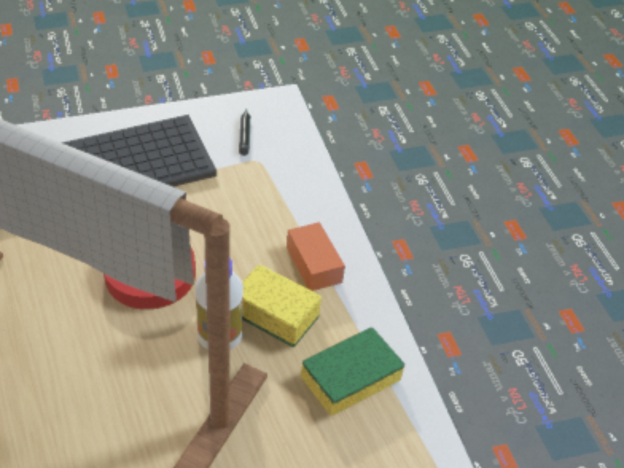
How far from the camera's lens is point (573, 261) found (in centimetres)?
238.2

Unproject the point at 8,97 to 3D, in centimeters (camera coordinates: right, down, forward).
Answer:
(-98.3, -44.2, 272.2)

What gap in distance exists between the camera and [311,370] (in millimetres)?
928

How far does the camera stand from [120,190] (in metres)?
0.691

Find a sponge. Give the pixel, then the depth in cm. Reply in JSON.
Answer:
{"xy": [352, 370], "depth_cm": 93.2}

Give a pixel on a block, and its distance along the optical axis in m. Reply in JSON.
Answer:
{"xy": [315, 257], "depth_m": 1.043}

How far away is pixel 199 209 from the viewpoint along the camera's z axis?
0.682 m

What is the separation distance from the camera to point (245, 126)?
4.058 ft

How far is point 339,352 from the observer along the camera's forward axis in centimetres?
94.7

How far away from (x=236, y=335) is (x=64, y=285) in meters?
0.232

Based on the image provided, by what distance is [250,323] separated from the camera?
100.2 cm

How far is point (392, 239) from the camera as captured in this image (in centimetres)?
239.4

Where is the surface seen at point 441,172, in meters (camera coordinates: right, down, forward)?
(0.377, -0.177, 2.599)
